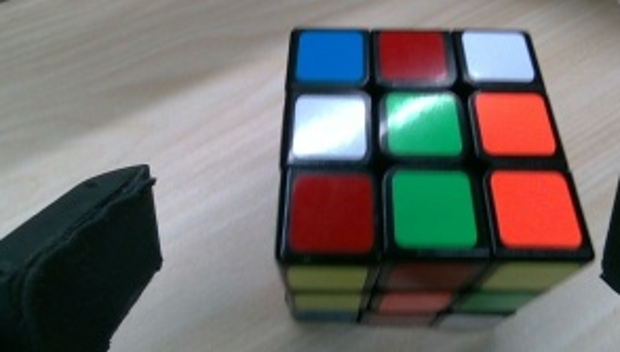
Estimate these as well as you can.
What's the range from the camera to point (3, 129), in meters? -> 0.168 m
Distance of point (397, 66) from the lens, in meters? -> 0.098 m
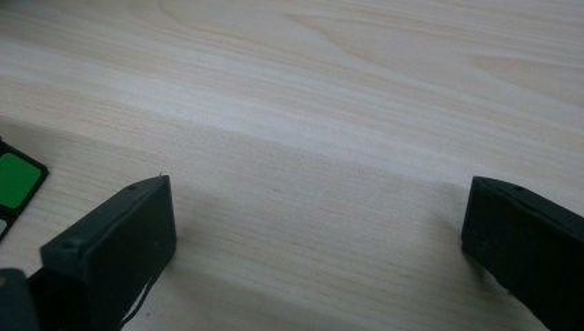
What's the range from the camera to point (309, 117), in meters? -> 0.119 m
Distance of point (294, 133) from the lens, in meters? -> 0.116 m
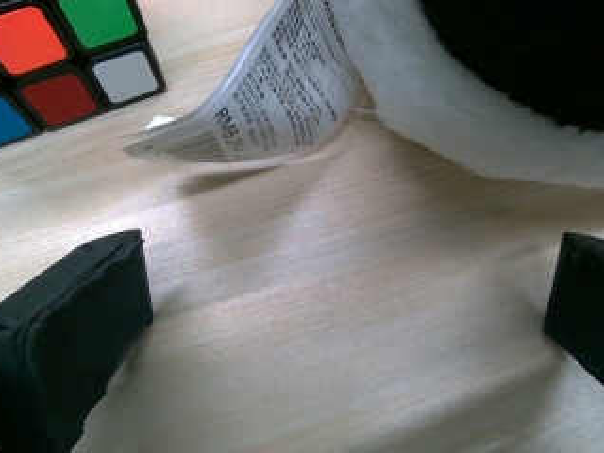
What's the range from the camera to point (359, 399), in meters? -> 0.089 m
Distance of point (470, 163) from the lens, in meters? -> 0.078 m
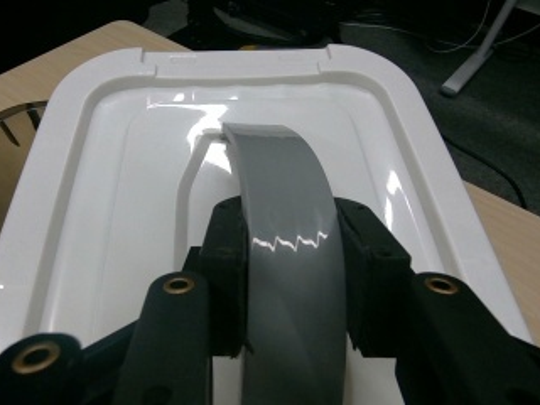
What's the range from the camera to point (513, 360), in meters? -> 0.052 m
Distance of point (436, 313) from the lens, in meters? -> 0.062 m
